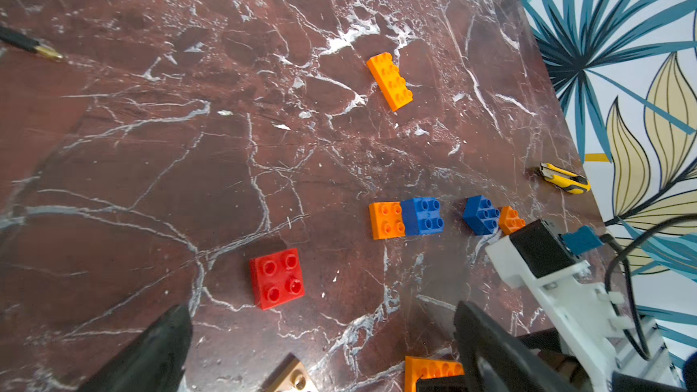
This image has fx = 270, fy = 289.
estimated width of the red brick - 1.4 in
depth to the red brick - 7.4 in
